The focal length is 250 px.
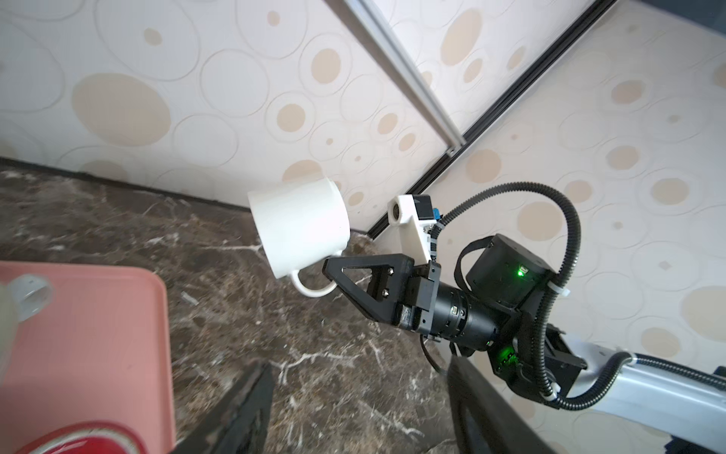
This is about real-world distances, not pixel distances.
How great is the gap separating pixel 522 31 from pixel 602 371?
27.86 inches

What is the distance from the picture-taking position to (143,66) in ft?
1.11

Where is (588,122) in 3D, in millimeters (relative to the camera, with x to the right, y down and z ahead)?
(603, -261, 669)

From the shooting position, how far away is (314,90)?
48.0 cm

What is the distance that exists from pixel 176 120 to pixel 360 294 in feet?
1.31

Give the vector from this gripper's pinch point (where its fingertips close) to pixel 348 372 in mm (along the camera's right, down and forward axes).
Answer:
(-21, 199, 375)

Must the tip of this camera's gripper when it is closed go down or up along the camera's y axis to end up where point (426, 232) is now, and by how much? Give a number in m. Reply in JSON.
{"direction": "up", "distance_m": 0.045}

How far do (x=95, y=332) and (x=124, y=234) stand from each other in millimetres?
136

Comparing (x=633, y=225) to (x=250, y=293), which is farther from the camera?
(x=633, y=225)

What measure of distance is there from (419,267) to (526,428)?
20.3cm

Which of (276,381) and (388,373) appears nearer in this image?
(276,381)

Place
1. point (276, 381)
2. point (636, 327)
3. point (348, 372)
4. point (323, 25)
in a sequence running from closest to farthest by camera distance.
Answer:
1. point (276, 381)
2. point (323, 25)
3. point (348, 372)
4. point (636, 327)

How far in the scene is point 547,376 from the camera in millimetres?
253

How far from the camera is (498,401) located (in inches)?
2.78

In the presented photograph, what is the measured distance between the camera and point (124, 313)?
0.964 feet

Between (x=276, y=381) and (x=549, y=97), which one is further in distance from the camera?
(x=549, y=97)

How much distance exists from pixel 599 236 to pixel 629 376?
1.667ft

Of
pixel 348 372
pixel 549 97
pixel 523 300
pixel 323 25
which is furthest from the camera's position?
pixel 549 97

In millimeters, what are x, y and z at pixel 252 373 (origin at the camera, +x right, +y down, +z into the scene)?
(-35, 44, 81)

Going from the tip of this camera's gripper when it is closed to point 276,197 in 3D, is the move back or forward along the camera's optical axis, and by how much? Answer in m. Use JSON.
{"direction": "forward", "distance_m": 0.136}

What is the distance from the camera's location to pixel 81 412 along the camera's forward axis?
22.8 cm

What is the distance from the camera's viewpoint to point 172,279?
1.178ft

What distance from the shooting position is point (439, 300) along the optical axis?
0.27 meters

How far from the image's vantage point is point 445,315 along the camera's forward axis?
267 mm

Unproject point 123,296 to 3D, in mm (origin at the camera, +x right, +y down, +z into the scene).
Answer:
(-283, 77, 302)

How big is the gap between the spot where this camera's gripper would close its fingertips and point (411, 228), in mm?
213

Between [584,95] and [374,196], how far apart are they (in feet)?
2.05
